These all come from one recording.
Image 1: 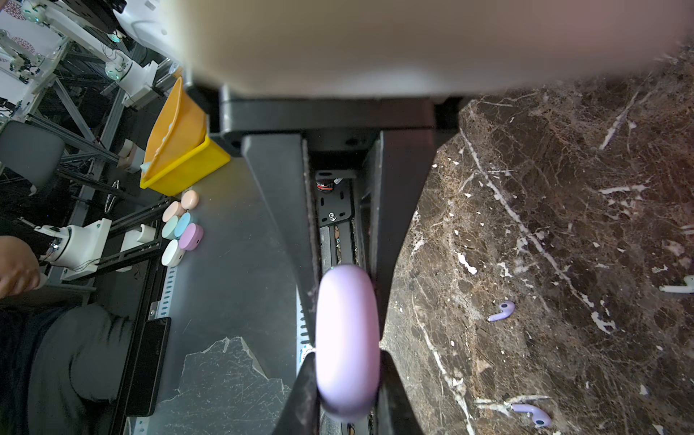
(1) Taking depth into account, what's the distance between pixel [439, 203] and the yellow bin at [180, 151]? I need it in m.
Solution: ~0.582 m
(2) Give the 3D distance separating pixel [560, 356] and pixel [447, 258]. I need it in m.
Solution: ~0.148 m
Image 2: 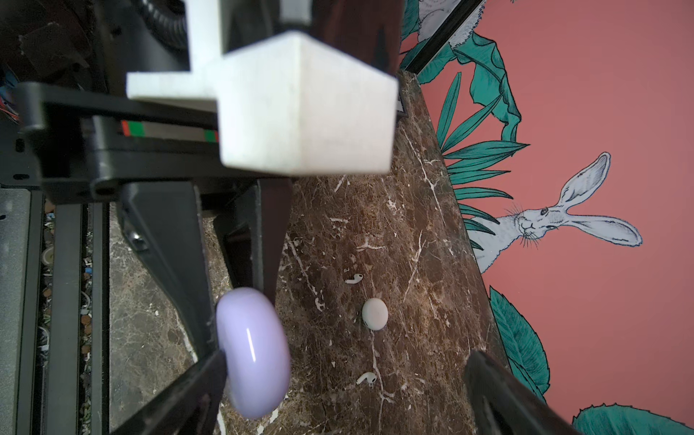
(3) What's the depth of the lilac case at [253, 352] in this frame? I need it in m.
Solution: ~0.092 m
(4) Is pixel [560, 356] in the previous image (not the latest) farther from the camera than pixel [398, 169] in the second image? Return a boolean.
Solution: false
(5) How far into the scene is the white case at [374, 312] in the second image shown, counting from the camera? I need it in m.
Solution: ~0.417 m
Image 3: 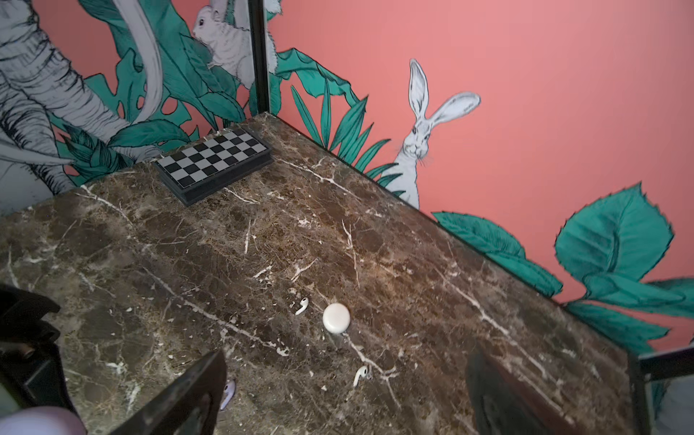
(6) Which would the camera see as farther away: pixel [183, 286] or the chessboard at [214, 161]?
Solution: the chessboard at [214, 161]
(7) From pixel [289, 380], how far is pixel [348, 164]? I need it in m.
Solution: ~0.564 m
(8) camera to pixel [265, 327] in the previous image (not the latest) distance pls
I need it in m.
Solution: ~0.097 m
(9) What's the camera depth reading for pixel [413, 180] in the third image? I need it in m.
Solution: ~0.669 m
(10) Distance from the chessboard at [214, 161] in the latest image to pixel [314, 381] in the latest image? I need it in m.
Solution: ~0.503 m
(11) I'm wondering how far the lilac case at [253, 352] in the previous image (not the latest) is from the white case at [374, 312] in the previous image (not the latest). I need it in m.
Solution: ~0.350 m
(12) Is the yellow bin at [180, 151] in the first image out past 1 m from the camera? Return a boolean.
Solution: false
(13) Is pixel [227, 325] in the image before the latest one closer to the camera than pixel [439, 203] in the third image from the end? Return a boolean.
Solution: true
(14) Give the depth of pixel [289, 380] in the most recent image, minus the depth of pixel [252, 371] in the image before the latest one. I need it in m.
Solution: 0.293 m
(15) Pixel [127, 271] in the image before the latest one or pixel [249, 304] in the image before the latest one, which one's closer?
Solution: pixel [249, 304] in the image before the latest one
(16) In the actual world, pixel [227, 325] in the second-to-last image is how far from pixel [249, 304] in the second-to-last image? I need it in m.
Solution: ~0.011 m
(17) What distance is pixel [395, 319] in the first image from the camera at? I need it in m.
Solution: ~0.341 m
